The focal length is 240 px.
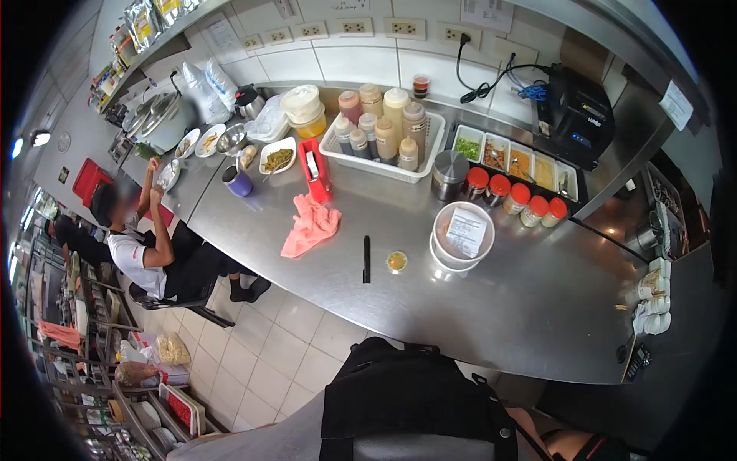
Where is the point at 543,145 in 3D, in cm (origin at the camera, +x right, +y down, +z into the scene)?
(42.0, -19.8, 42.9)

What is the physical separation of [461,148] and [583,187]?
45.7 centimetres

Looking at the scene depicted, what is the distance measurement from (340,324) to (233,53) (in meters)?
1.606

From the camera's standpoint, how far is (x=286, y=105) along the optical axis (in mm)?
723

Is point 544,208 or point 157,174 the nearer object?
point 544,208

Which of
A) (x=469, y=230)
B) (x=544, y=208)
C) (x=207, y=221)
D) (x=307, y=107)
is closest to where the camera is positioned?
(x=469, y=230)

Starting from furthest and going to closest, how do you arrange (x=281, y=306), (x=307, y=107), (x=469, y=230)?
1. (x=281, y=306)
2. (x=307, y=107)
3. (x=469, y=230)

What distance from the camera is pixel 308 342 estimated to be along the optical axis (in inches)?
53.64

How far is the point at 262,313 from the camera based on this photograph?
1507 mm

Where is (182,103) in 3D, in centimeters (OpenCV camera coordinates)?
(-112.4, -74.7, 93.3)

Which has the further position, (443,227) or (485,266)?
(485,266)

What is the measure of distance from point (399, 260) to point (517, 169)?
477 mm

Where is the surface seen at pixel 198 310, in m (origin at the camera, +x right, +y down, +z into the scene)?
(-1.080, 0.524, 1.137)

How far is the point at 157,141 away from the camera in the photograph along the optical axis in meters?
0.986

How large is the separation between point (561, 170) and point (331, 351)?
1.479 m

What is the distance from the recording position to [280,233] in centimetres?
70.9

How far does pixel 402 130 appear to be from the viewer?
623 millimetres

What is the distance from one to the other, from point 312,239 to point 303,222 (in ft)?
0.203

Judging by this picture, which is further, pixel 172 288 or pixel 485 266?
pixel 172 288

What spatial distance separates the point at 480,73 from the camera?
0.521 meters

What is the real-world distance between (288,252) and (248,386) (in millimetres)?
1435

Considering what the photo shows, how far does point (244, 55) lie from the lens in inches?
28.51

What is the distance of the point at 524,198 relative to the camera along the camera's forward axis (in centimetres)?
57.1
